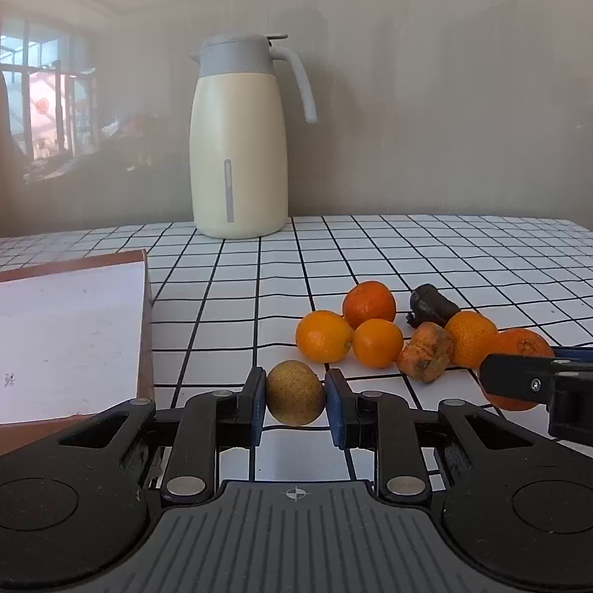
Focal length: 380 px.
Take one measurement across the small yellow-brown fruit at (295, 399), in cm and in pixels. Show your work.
Physical span ≈ 2.6 cm
Edges: (295, 360), (295, 426)
Span in the image = 426 − 360 = 66 px
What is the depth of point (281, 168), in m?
0.482
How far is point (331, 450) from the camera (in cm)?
17.4
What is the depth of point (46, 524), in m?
0.042
